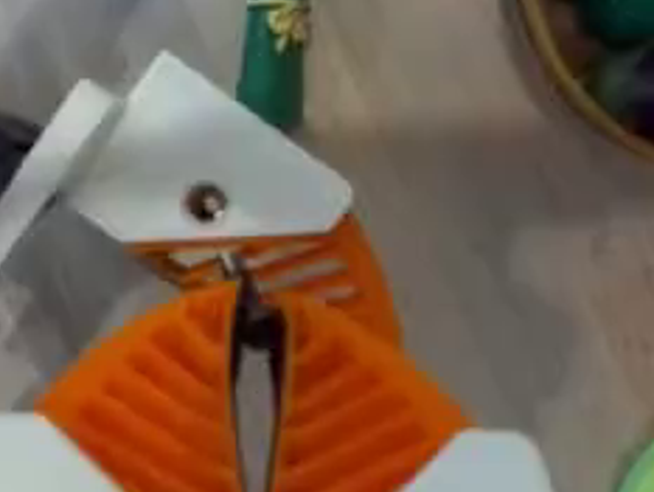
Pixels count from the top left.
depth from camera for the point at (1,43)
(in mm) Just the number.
398

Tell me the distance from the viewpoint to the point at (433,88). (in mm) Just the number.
394

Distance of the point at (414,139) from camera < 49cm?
yes

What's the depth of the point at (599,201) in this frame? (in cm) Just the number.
39.5

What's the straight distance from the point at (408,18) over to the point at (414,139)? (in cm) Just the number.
4.5

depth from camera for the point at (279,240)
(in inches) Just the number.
8.9

